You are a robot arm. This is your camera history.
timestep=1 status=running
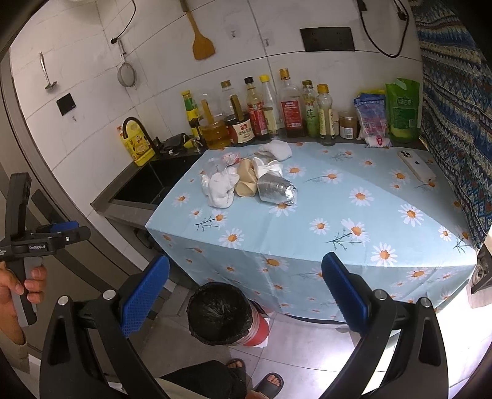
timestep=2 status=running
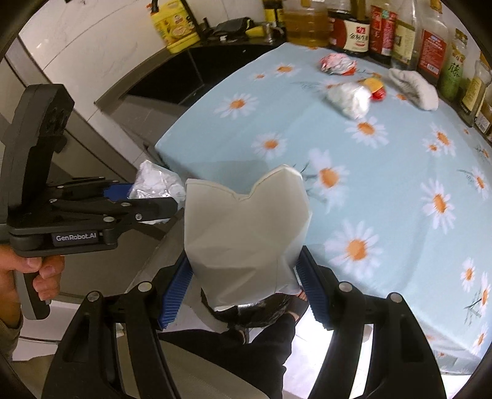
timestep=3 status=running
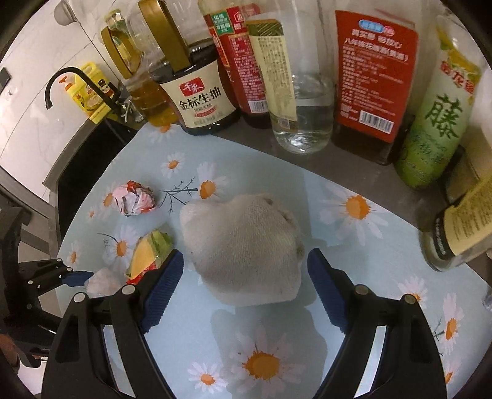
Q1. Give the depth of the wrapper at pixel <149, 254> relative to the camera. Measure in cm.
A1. 15.4

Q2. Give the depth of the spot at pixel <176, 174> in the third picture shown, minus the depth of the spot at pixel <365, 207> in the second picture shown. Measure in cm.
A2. 7.1

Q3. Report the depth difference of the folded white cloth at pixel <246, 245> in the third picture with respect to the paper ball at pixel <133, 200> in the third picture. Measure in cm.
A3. -7.3

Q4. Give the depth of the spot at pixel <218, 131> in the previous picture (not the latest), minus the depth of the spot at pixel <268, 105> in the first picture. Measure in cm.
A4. -33.2

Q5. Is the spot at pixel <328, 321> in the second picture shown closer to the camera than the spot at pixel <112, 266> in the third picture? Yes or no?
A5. yes

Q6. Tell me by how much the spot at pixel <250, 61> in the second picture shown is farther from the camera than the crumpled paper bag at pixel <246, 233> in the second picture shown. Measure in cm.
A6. 33.7

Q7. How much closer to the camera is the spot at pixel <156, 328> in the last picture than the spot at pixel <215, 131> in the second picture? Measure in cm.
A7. 9.7

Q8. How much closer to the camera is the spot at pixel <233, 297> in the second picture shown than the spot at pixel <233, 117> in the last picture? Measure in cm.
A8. 13.1

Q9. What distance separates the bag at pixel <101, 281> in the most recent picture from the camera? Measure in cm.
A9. 14.6

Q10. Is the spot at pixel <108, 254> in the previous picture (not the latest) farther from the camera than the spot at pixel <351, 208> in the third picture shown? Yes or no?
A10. yes

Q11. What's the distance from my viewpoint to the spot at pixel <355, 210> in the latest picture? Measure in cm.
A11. 14.4

